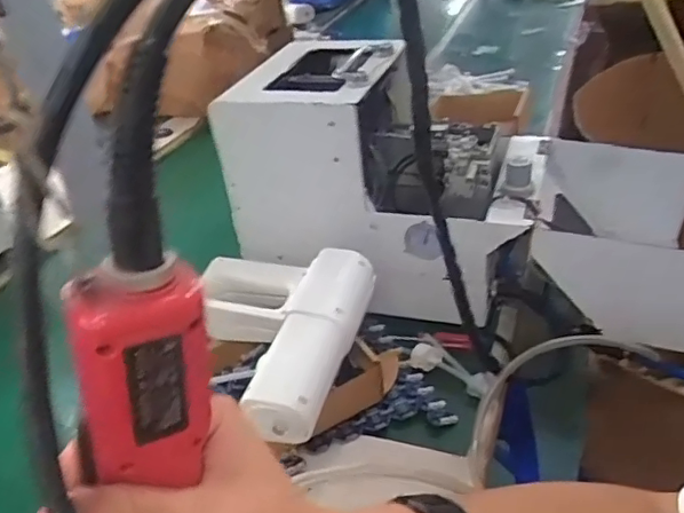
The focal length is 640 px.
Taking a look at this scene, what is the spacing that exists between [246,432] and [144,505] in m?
0.054

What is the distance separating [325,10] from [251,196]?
1.931 meters

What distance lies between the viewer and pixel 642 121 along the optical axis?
70.43 inches

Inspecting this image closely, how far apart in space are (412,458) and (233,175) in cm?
36.5

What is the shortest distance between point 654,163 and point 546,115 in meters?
0.515

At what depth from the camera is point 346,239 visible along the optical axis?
760 mm

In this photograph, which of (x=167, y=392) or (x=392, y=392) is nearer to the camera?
(x=167, y=392)

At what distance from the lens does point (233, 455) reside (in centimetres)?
23.9

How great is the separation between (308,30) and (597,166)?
1495 millimetres

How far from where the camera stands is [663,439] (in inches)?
29.78

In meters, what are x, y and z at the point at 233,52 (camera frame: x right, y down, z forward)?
(-0.235, -0.444, 1.389)

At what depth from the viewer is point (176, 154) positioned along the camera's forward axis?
1.448 m

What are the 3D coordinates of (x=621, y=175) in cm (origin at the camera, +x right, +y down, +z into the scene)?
(37.6, -10.8, 85.9)

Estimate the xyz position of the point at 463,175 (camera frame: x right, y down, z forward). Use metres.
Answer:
(0.130, -0.086, 0.682)

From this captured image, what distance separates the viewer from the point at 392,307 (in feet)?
2.596

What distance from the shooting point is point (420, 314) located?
781 mm

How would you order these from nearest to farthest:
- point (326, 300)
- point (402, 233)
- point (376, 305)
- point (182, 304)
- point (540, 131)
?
point (182, 304)
point (326, 300)
point (402, 233)
point (376, 305)
point (540, 131)

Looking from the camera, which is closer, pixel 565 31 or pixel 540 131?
pixel 540 131

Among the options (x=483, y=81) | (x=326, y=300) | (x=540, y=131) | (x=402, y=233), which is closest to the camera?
(x=326, y=300)

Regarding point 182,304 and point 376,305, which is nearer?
point 182,304

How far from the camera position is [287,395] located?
535 millimetres

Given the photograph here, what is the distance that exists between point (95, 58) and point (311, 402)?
395 mm

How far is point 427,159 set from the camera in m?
0.460
